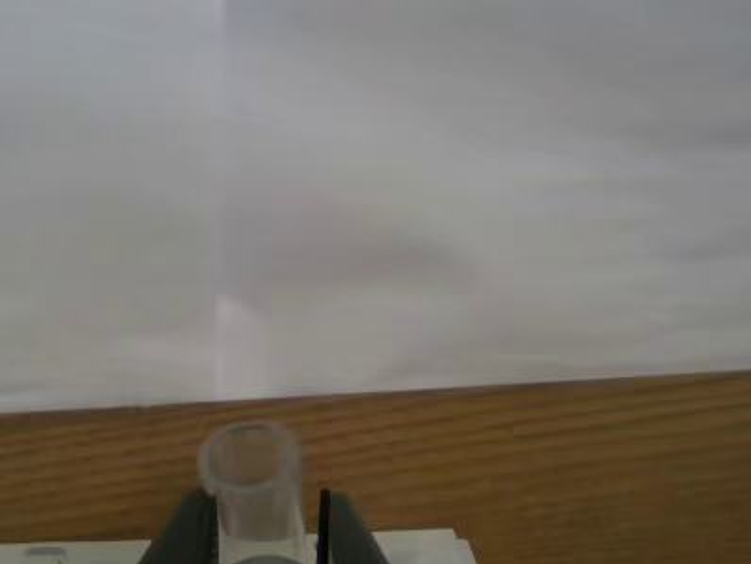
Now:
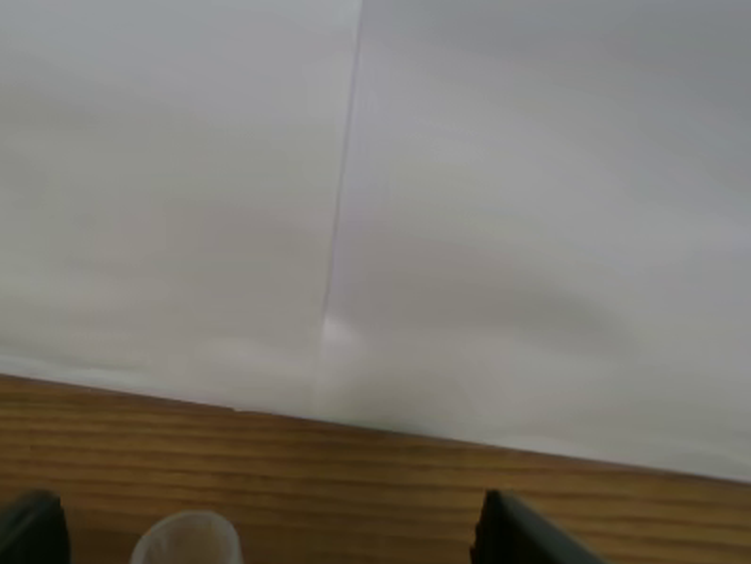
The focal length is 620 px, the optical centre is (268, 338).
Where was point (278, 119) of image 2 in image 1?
[160, 109]
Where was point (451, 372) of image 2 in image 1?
[337, 328]
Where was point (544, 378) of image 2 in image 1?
[412, 319]
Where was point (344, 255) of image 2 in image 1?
[232, 231]
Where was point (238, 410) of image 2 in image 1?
[147, 405]
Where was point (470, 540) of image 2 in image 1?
[381, 469]
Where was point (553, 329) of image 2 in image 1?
[414, 272]
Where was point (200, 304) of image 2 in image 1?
[100, 302]
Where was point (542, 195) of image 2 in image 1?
[389, 154]
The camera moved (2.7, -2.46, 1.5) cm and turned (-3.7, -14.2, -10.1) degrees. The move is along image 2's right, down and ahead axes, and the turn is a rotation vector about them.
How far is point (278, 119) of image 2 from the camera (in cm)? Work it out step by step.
Match in image 1: (160, 109)
Lens distortion: small
Without the rotation = (160, 109) rotated by (3.7, 14.2, 10.1) degrees = (360, 61)
Disparity in x = 360 - 278 = 82 px
Pixels from centre = 360 - 268 = 92 px
Depth = (focal length * move right - pixels from centre * move ahead) / disparity = (620 * 2.7 - 92 * 1.5) / 82 = (1674 - 138) / 82 = 1536 / 82 = 18.7 cm
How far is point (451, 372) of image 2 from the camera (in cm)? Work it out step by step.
Match in image 1: (337, 328)
Lens distortion: small
Without the rotation = (337, 328) rotated by (3.7, 14.2, 10.1) degrees = (504, 313)
Disparity in y = 313 - 372 = -59 px
Pixels from centre = 313 - 338 = -25 px
Depth = (focal length * move down - pixels from centre * move ahead) / disparity = (620 * (-2.46) - (-25) * 1.5) / (-59) = (-1525.2 - (-37.5)) / (-59) = -1487.7 / (-59) = 25.2 cm
